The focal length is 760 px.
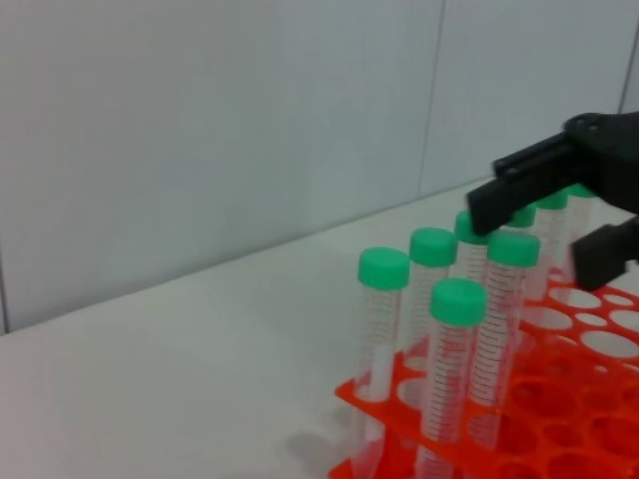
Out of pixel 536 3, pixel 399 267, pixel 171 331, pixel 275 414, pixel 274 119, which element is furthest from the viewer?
pixel 536 3

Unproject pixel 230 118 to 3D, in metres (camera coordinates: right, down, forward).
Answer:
(-0.061, -0.084, 0.530)

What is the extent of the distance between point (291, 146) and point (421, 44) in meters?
0.155

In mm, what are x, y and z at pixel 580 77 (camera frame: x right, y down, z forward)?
(287, -179, 853)

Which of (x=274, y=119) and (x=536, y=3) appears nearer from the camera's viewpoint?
(x=274, y=119)

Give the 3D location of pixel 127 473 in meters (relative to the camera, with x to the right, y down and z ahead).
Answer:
(-0.089, 0.109, 0.355)

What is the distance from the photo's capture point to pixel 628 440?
32.9 cm

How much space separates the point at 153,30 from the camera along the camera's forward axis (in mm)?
467

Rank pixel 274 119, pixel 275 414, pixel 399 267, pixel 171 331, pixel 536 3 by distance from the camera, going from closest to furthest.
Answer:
pixel 399 267, pixel 275 414, pixel 171 331, pixel 274 119, pixel 536 3

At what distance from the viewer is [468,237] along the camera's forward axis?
35.9 cm

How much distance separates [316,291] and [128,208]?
5.52 inches

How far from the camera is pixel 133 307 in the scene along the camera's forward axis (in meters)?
0.497

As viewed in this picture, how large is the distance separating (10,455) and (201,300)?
0.177 metres

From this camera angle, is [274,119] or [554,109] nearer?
[274,119]

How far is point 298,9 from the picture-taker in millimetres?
540

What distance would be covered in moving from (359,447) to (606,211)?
47.7 centimetres

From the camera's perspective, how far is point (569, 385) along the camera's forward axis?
35.9 centimetres

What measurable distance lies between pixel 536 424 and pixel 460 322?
0.250ft

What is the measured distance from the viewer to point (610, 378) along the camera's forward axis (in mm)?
367

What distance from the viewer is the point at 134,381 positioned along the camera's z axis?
422 millimetres

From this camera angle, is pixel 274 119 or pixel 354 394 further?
pixel 274 119

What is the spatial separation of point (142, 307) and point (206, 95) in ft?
0.480

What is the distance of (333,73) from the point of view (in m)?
0.585
